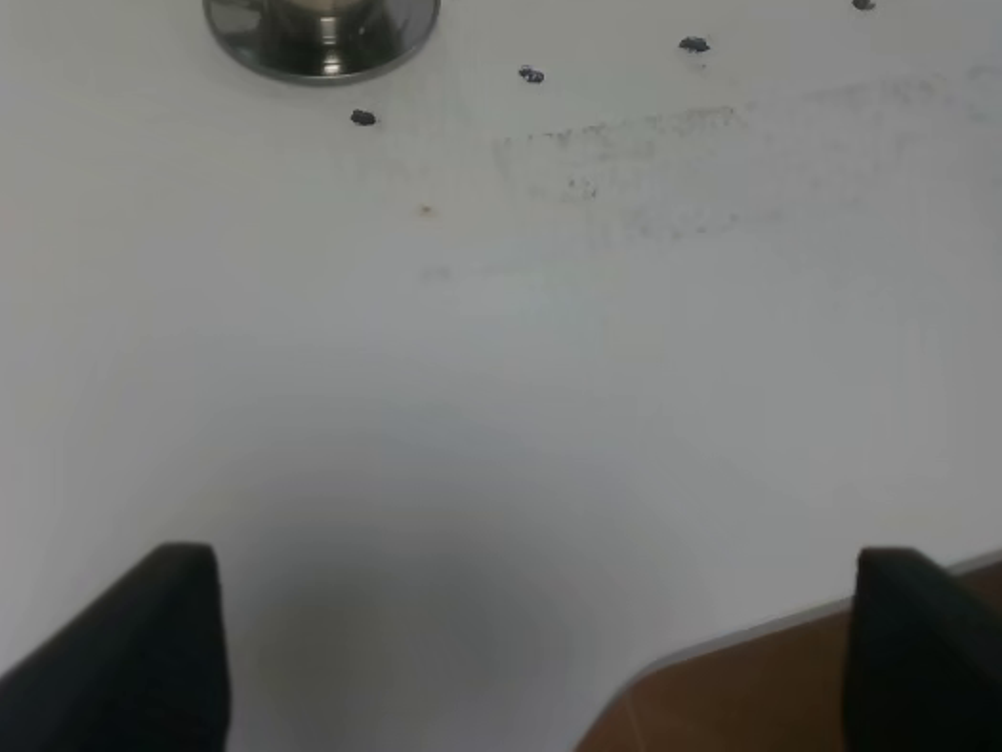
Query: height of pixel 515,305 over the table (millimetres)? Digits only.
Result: 0
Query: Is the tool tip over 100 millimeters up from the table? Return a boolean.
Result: True.
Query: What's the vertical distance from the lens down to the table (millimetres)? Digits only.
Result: 341
